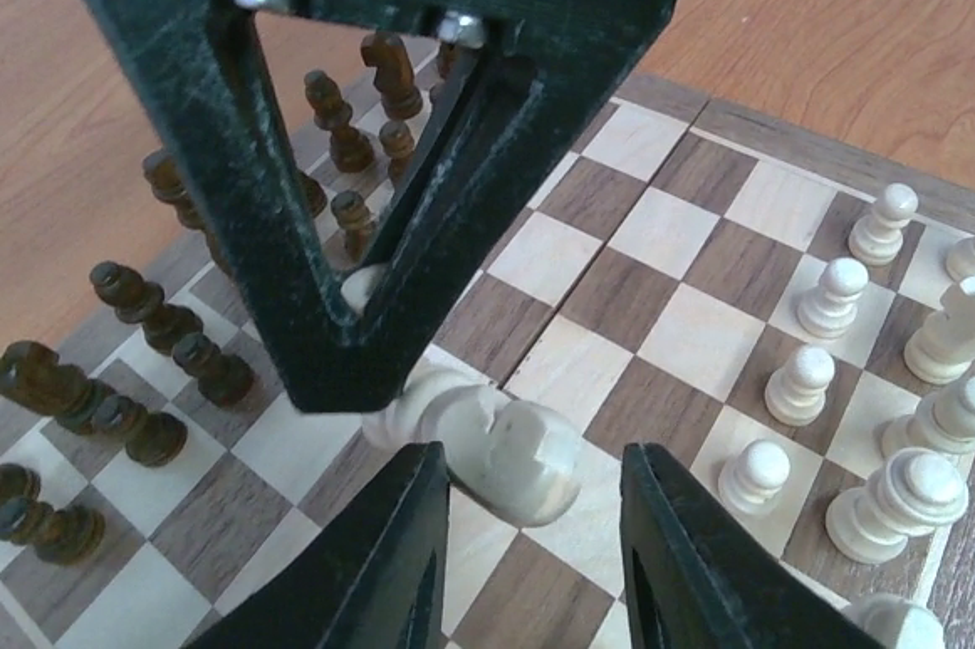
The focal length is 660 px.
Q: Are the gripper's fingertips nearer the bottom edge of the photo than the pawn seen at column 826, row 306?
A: Yes.
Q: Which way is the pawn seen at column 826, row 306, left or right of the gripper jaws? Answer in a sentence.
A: The answer is right.
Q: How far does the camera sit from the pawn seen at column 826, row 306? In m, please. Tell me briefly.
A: 0.191m from the camera.
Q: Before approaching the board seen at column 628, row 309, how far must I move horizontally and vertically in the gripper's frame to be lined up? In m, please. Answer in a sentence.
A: Move 0.030m to the right and 0.034m down.
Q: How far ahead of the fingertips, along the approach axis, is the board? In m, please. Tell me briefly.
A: 0.111m from the fingertips.
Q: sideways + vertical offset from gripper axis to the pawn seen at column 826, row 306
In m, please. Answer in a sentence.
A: It's 0.085m to the right and 0.024m down in the gripper's frame.
